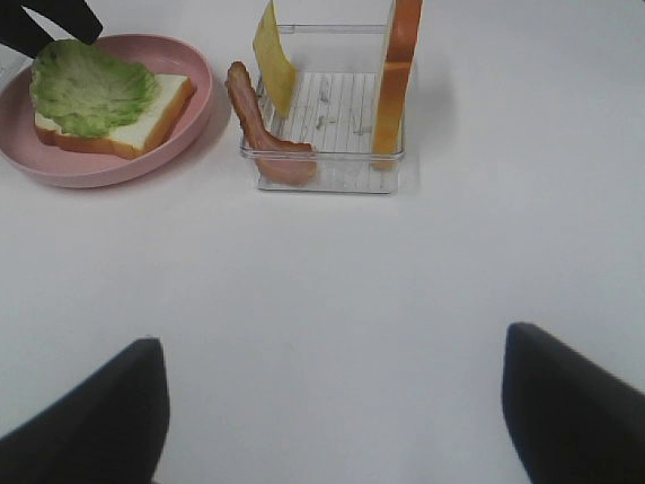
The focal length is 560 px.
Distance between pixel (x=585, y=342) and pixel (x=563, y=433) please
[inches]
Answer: 12.5 inches.
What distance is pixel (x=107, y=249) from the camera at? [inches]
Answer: 17.8 inches.
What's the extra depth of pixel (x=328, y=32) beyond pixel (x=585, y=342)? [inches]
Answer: 6.9 inches.
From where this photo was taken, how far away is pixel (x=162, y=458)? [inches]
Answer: 13.7 inches.
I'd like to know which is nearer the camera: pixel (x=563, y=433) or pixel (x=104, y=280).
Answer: Pixel (x=563, y=433).
